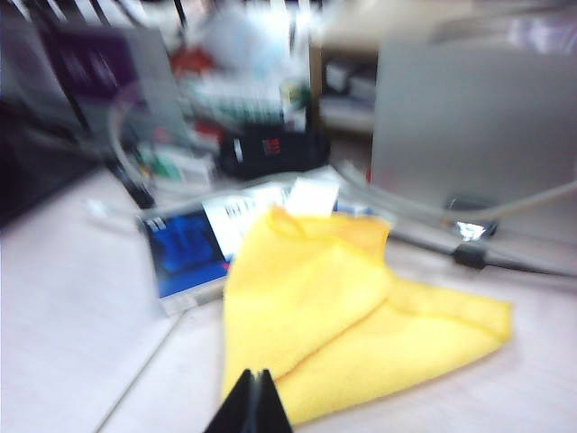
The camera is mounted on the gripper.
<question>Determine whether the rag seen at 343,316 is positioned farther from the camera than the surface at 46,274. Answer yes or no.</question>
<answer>No.</answer>
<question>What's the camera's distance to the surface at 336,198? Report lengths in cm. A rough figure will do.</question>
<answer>35 cm.</answer>
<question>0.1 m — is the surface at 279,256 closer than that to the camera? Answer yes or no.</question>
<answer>No.</answer>
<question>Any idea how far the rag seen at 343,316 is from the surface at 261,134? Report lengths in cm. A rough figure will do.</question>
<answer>22 cm.</answer>
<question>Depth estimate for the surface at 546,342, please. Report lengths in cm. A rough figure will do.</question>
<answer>28 cm.</answer>
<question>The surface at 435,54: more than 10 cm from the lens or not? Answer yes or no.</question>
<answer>Yes.</answer>
